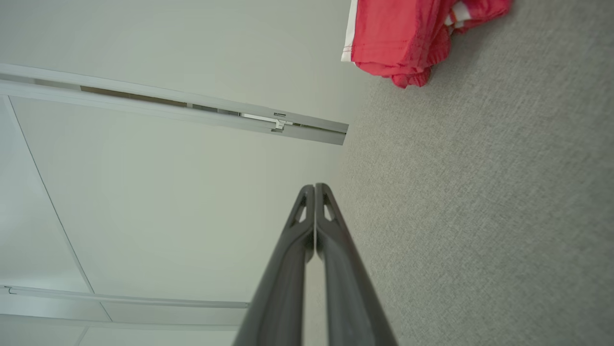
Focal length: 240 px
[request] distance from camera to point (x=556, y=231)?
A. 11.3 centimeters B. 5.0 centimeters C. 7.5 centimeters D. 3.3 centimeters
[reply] A
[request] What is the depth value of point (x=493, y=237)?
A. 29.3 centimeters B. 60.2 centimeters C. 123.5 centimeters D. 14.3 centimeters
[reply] D
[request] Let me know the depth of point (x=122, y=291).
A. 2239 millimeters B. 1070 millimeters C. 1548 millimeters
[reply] B
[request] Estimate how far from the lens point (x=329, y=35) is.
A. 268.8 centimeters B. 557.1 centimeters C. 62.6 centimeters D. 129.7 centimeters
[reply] C
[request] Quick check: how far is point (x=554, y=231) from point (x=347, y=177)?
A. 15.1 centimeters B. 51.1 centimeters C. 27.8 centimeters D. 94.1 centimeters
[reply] C
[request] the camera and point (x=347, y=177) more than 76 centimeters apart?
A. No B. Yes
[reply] A
